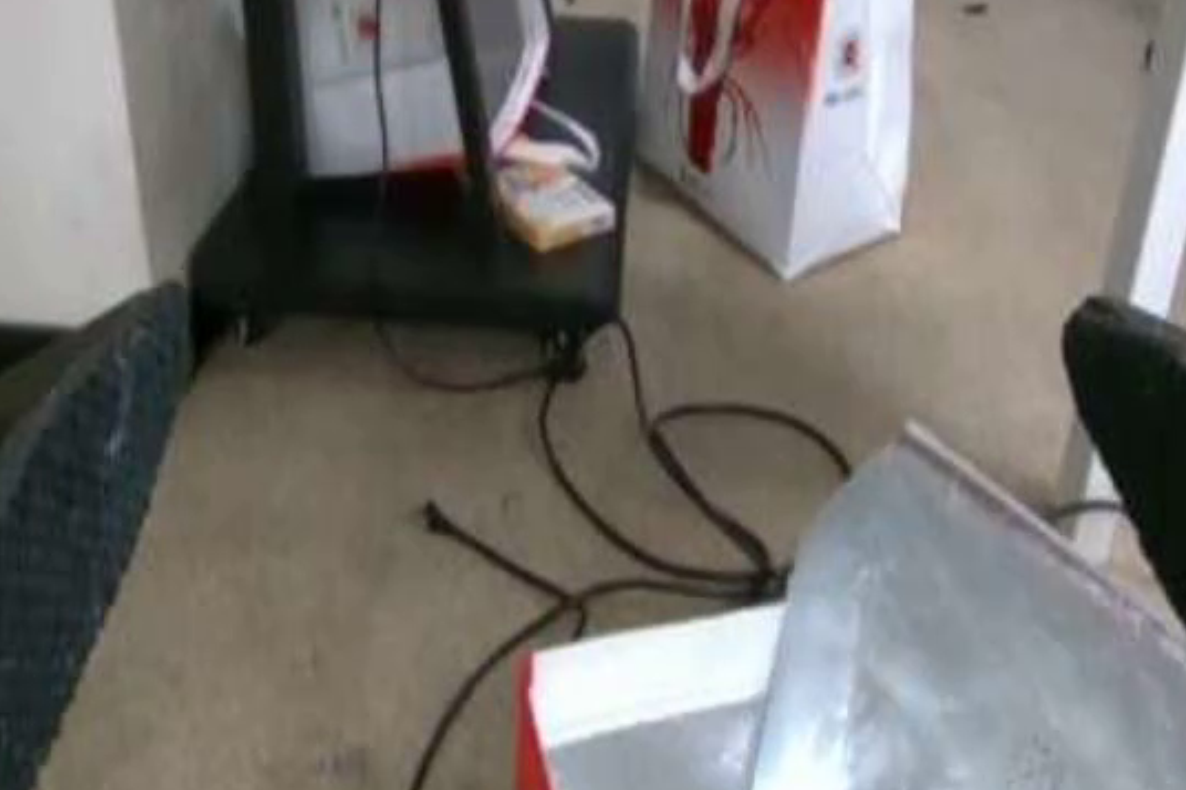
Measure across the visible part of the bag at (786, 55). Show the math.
Physical size: about 29.6 cm
Opposite edges: (649, 40), (911, 70)
Size in the image = sqrt((911 - 649)^2 + (70 - 40)^2) = 264 px
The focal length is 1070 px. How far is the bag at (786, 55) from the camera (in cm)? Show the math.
Depth = focal length * physical size / size in the image = 1070 * 29.6 / 264 = 120.0 cm
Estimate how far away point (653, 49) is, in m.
1.295
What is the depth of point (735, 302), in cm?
113.0
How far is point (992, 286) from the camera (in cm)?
116.0
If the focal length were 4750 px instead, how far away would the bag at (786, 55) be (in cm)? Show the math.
Depth = focal length * physical size / size in the image = 4750 * 29.6 / 264 = 532.6 cm
